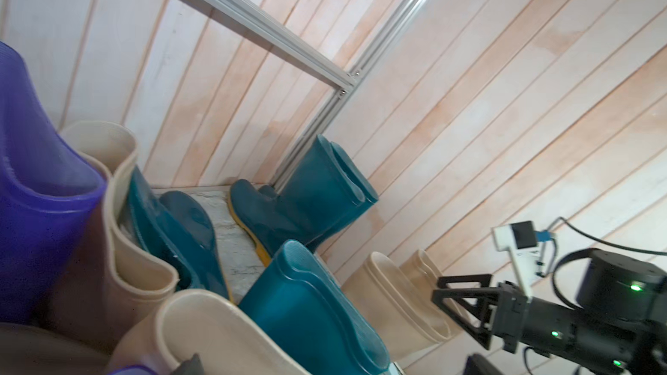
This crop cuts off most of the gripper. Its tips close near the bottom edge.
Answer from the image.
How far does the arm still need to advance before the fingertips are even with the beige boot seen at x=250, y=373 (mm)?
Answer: 50 mm
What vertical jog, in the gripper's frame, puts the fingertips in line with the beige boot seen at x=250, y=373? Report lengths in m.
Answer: Down: 0.076 m
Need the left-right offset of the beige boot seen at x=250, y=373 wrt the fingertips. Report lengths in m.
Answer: Left: 0.050 m
